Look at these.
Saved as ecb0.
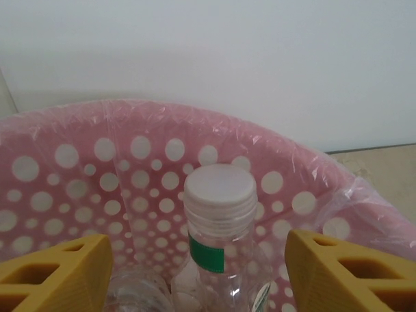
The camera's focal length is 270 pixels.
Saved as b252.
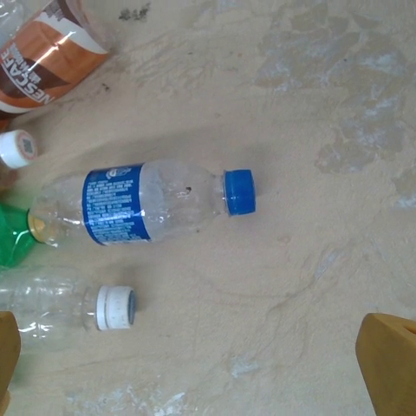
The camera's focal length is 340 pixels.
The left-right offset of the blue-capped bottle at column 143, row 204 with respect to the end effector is 2.8 cm left.
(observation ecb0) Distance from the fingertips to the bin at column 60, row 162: 9.6 cm.
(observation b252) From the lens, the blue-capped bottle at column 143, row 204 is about 21.9 cm away.
